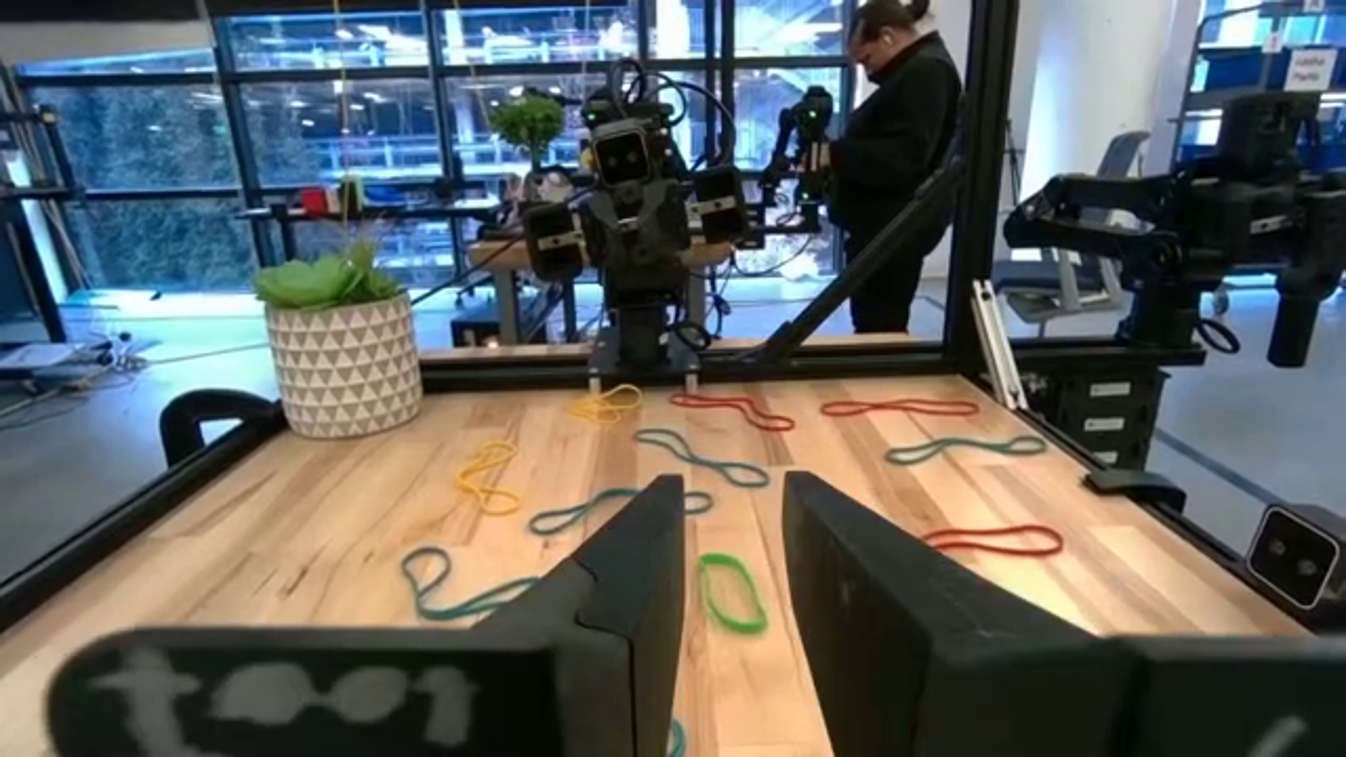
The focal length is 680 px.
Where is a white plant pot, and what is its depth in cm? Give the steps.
Location: (343, 348)
Edges: (337, 308), (356, 435)
Size in the image = sqrt((356 - 337)**2 + (435 - 308)**2) = 128 px
Physical size ~ 12.2 cm
Distance = focal length * physical size / size in the image = 680 * 12.2 / 128 = 64.8 cm
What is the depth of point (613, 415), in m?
0.69
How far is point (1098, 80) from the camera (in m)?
3.61
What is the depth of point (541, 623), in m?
0.06
